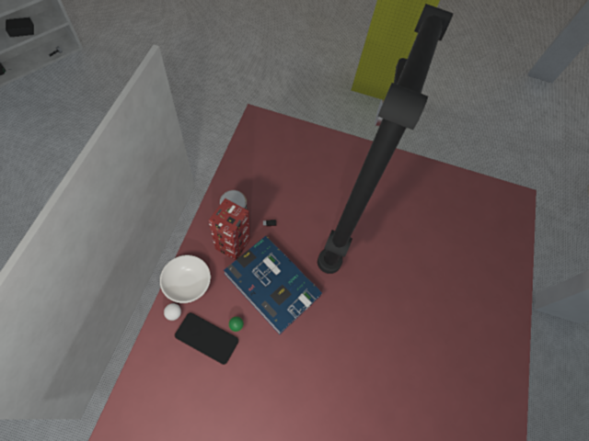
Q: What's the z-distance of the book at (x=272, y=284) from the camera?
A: around 1126 mm
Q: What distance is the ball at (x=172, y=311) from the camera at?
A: around 1060 mm
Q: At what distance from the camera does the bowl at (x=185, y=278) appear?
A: around 1140 mm
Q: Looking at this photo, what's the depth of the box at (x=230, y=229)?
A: around 1009 mm
